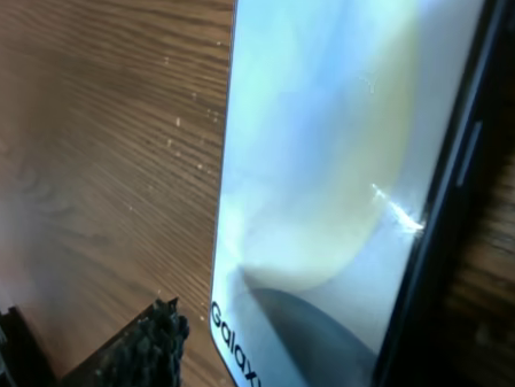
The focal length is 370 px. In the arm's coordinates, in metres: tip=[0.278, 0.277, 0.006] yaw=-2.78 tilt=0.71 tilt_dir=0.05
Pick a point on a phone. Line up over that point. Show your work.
Phone: pixel (368, 60)
Where the gripper would land: (294, 311)
Offset right in the picture ≈ 0.017 m
Offset up in the picture ≈ 0.063 m
Picture right, in the arm's axes = (cos(yaw), sin(yaw)) = (cos(-2.78), sin(-2.78)) = (-0.935, -0.354)
Picture up, in the arm's axes = (-sin(yaw), cos(yaw)) = (0.354, -0.935)
Move = offset right × picture right + offset up × picture up = 0.017 × (-0.935, -0.354) + 0.063 × (0.354, -0.935) = (0.006, -0.065) m
Goal = tip + move = (0.278, 0.277) + (0.006, -0.065) = (0.284, 0.212) m
Distance to move = √(0.006² + (-0.065)²) = 0.065 m
Lined up to begin with (within 0.02 m)? 0.065 ≥ 0.02, so no
